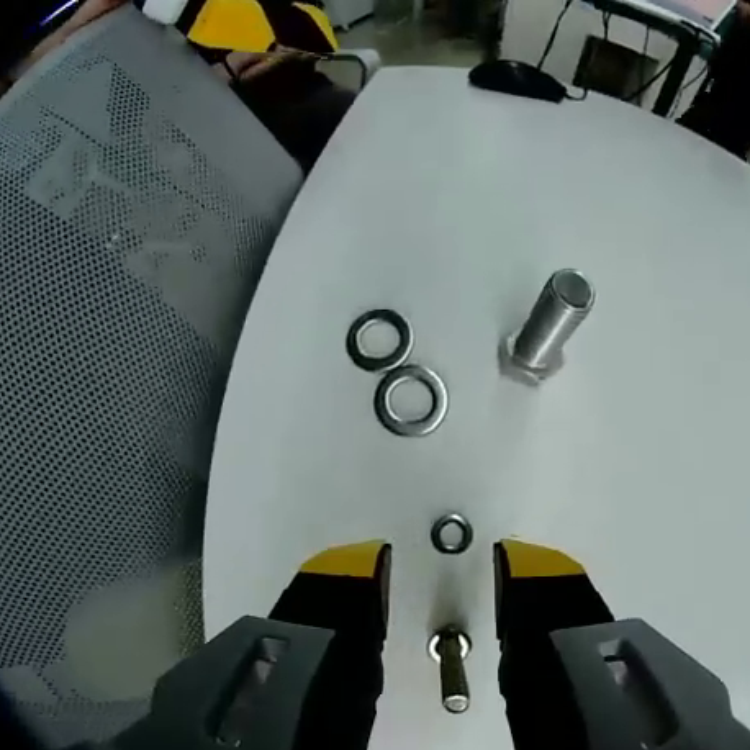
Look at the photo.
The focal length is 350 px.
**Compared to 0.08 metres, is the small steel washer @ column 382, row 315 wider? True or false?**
false

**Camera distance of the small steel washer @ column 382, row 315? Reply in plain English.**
Along the camera's viewing axis, the small steel washer @ column 382, row 315 is 0.186 metres out.

